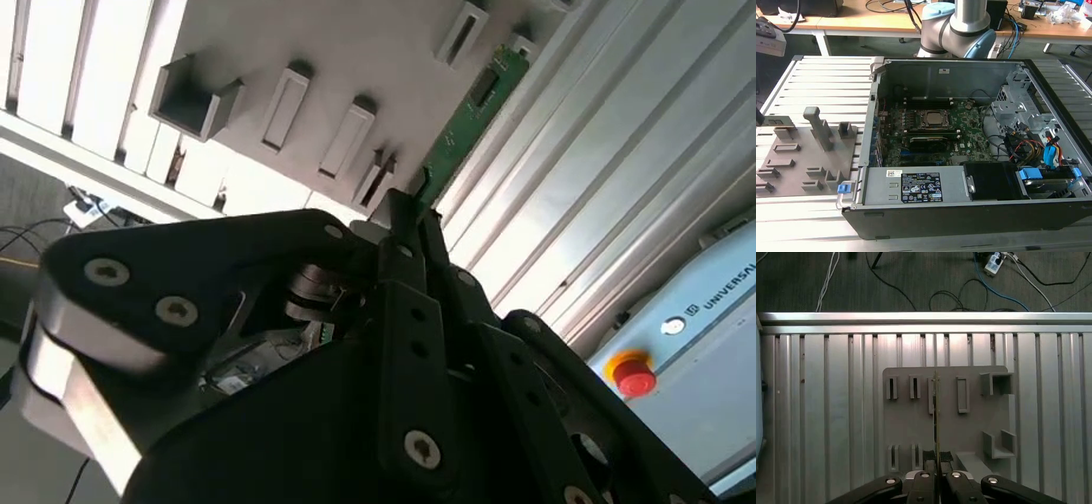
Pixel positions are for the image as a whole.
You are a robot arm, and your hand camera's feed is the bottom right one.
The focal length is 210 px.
**Looking at this photo, what's the depth of the ribbed desk at pixel column 819, row 410, in centimetres? No need to be exact.**
34 centimetres

**Farther one, the grey holder plate at pixel column 907, row 426 or the spot at column 827, row 288?**
the spot at column 827, row 288

**Tell me if the spot at column 1083, row 398 is nearer to the camera than 69 centimetres. True or false?**
true

**Say how far the ribbed desk at pixel column 819, row 410 is from the grey holder plate at pixel column 907, row 426. Measure in centimetres. No need to be exact.**
15 centimetres

